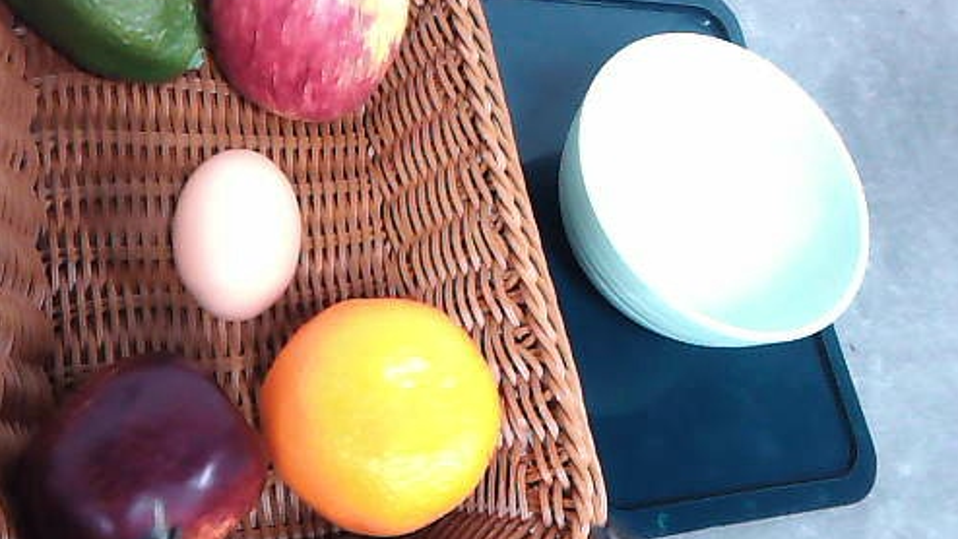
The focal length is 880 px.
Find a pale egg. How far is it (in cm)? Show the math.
Position in the image: (237, 229)
Endpoints: (237, 150), (237, 318)
Size in the image = 318 - 150 = 168 px
Actual size ≈ 5.9 cm
Depth = focal length × actual size / size in the image = 880 × 5.9 / 168 = 30.9 cm
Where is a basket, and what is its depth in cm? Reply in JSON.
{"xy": [47, 167], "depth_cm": 31.4}
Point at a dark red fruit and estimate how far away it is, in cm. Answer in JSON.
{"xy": [150, 433], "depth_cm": 23.8}
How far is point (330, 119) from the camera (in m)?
0.333
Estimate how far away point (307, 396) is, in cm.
26.6
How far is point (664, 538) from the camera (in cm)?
36.7
